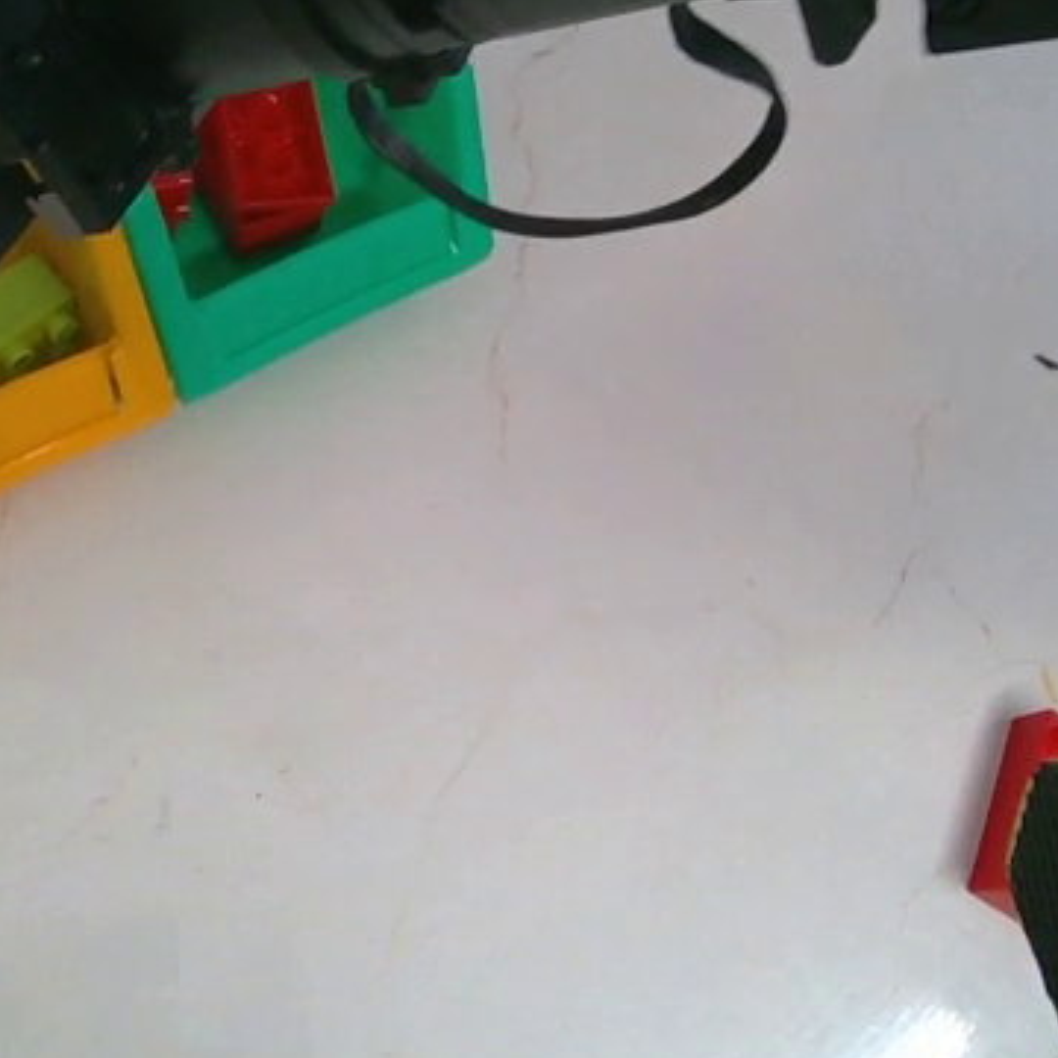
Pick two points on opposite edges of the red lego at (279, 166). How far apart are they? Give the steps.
True span ≈ 4.6 cm
Endpoints: (199, 184), (328, 156)
Span in pixels = √((328 − 199)² + (184 − 156)²) = 132 px
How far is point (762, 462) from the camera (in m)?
0.415
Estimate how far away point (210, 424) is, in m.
0.374
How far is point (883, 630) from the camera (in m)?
0.397
